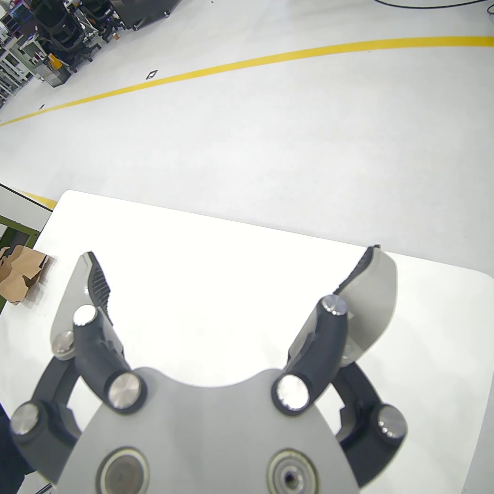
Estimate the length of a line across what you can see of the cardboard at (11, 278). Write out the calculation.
Real size ≈ 15.3 cm
Edge pixels: (4, 297), (25, 246)
Apparent size = √((25 − 4)² + (297 − 246)²) = 55 px
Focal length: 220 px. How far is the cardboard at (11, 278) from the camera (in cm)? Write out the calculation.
Depth = focal length × real size ÷ apparent size = 220 × 15.3 ÷ 55 = 61.2 cm
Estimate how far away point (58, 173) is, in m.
2.19
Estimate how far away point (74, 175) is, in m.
2.04
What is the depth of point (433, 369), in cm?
22.6
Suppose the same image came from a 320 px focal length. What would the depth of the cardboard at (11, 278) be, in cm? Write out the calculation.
Depth = focal length × real size ÷ apparent size = 320 × 15.3 ÷ 55 = 89.0 cm
